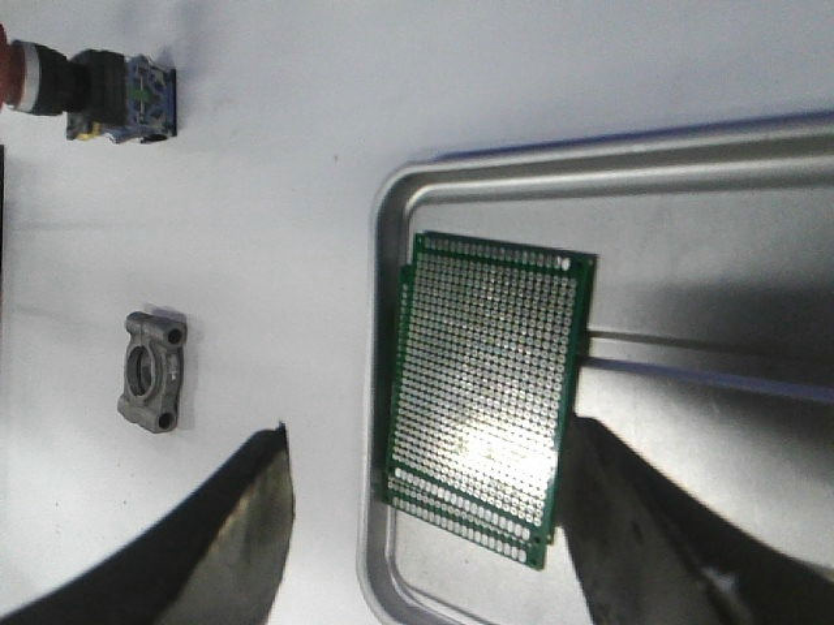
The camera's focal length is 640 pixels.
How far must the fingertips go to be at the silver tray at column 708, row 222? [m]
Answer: 0.089 m.
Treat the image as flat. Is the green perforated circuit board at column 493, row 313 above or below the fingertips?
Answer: Above.
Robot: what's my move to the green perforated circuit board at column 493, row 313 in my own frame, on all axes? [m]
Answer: 0.020 m right / 0.001 m up / 0.077 m forward.
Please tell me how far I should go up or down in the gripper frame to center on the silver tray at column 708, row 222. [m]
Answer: 0.035 m up.
